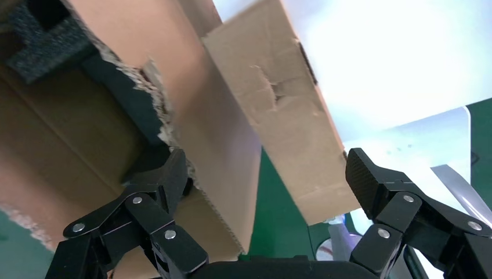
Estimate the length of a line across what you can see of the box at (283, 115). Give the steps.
True span: about 4.8 cm
Endpoints: (255, 129), (322, 98)
Span in the image = sqrt((322 - 255)^2 + (129 - 98)^2) = 74 px
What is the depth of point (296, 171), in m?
0.189
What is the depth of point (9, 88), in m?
0.395
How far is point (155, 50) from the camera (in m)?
0.251
